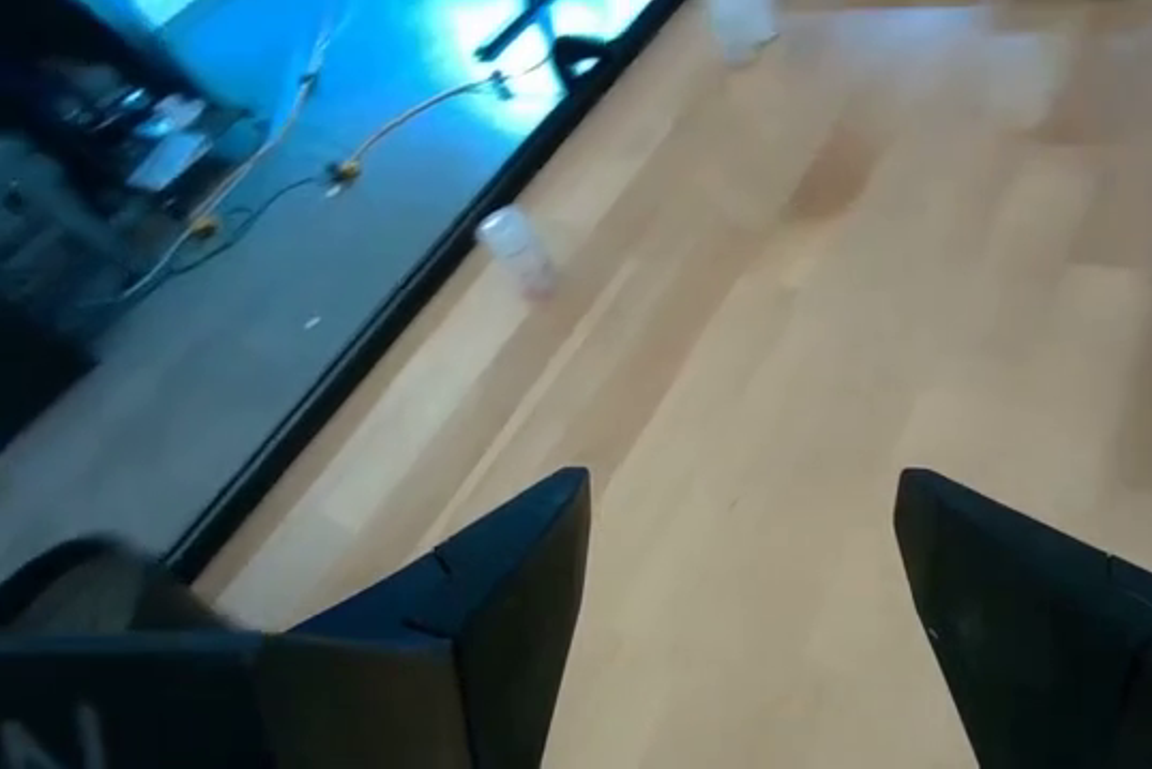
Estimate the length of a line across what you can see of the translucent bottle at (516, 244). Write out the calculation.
Physical span ~ 6.8 cm
Endpoints: (492, 215), (552, 287)
Apparent span = sqrt((552 - 492)**2 + (287 - 215)**2) = 94 px
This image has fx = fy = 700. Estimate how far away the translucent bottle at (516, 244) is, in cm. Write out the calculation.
Depth = focal length * physical span / apparent span = 700 * 6.8 / 94 = 50.6 cm
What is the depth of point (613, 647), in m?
0.348
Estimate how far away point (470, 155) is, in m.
2.584
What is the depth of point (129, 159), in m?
3.133
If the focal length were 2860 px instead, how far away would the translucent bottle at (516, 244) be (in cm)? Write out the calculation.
Depth = focal length * physical span / apparent span = 2860 * 6.8 / 94 = 206.9 cm
